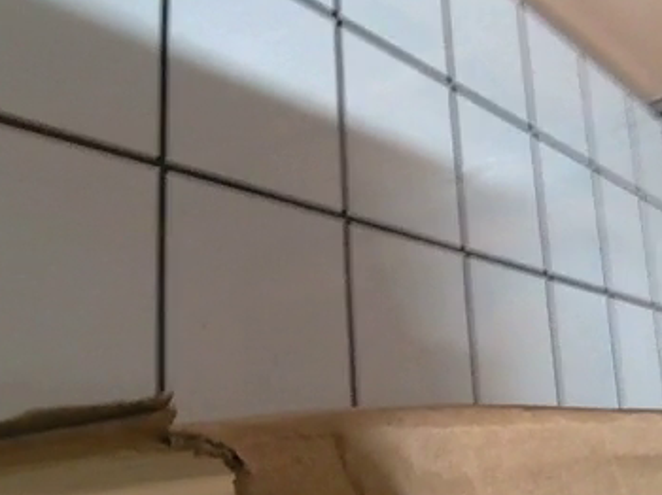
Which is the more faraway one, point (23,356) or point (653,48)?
My answer is point (653,48).

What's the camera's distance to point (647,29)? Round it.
That's 65 cm.

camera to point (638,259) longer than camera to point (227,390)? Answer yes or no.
Yes

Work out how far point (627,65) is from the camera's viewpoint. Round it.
Point (627,65) sits about 69 cm away.

